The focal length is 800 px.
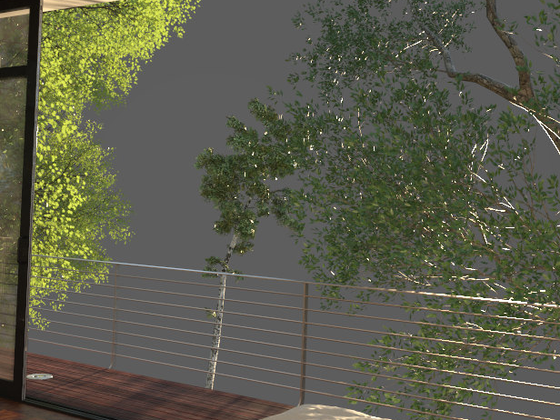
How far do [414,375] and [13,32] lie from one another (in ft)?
18.4

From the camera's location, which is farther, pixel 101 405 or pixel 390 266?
pixel 390 266

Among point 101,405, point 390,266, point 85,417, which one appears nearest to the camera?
point 85,417

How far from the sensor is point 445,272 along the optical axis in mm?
9012

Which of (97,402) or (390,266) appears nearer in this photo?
(97,402)

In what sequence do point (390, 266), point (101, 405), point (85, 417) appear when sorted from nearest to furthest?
point (85, 417) < point (101, 405) < point (390, 266)

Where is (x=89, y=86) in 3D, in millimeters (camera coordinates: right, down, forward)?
(-3561, -2310, 15037)

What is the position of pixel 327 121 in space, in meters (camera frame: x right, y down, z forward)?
(0.67, -1.25, 11.27)

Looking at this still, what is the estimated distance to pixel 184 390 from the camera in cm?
531

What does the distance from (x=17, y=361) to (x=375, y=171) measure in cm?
486

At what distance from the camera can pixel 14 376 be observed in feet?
16.2

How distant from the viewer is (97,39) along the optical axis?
11495 millimetres

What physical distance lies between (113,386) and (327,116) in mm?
6281

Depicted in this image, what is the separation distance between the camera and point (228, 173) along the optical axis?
23.3m

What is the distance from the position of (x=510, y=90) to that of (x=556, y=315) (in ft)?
7.64

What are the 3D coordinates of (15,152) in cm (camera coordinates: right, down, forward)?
(-164, -36, 500)

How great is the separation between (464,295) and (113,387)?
3.35m

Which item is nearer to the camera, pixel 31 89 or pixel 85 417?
pixel 85 417

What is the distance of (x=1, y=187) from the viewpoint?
5073mm

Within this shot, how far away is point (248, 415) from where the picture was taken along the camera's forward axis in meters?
4.75

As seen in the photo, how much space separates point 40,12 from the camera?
4.90m

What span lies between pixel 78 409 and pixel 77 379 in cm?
82

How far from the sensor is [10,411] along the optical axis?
4.71 metres
